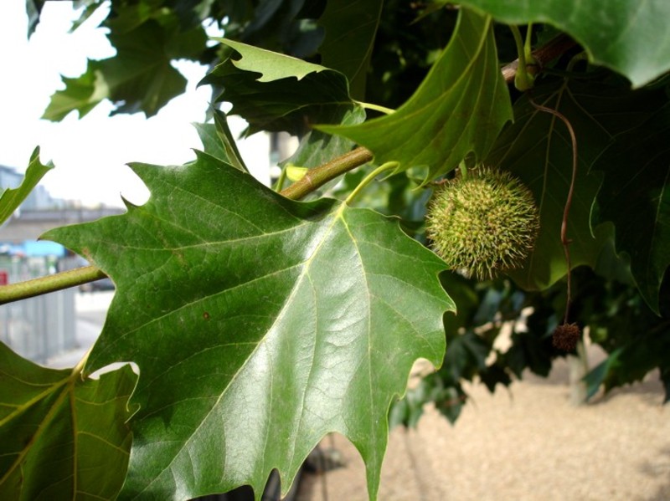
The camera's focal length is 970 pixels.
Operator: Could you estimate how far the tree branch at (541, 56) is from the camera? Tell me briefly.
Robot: The tree branch at (541, 56) lies at roughly 0.265 m from the camera.
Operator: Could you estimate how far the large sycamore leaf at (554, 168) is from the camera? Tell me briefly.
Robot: The large sycamore leaf at (554, 168) lies at roughly 0.317 m from the camera.
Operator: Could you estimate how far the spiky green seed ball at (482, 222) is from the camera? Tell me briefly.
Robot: The spiky green seed ball at (482, 222) lies at roughly 0.284 m from the camera.
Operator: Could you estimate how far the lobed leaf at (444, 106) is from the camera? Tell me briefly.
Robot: The lobed leaf at (444, 106) lies at roughly 0.225 m from the camera.
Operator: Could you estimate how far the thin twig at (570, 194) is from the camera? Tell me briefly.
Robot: The thin twig at (570, 194) lies at roughly 0.278 m from the camera.
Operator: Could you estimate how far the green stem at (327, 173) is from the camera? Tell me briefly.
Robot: The green stem at (327, 173) lies at roughly 0.270 m from the camera.
